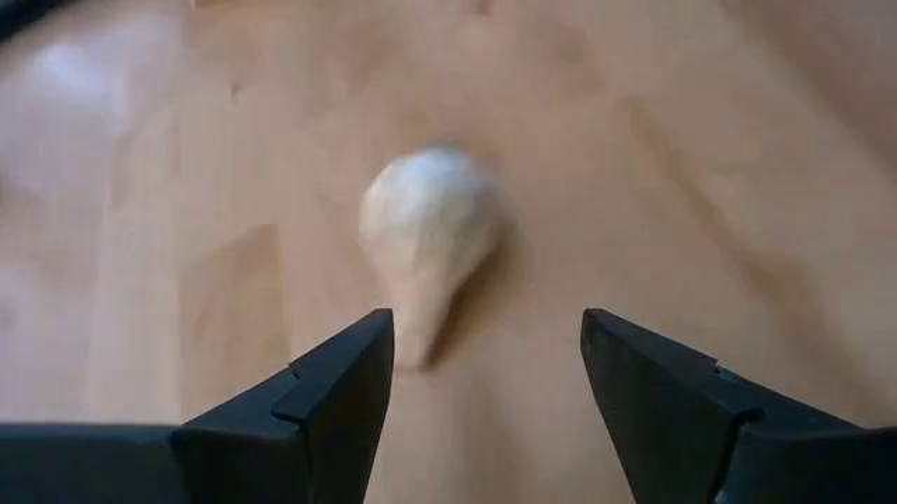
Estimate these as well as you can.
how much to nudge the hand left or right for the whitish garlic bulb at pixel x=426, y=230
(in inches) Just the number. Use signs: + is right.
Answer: -0.7
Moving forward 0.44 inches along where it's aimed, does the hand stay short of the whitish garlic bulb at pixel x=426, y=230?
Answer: yes
